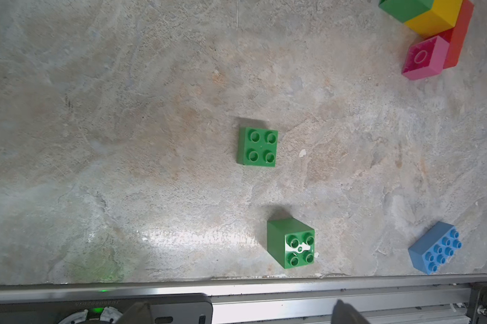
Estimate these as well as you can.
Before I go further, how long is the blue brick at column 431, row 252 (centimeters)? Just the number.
7.0
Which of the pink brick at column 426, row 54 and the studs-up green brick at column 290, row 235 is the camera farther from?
pink brick
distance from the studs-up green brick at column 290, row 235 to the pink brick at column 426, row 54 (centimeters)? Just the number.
23.4
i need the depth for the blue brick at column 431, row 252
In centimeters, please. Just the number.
30.8
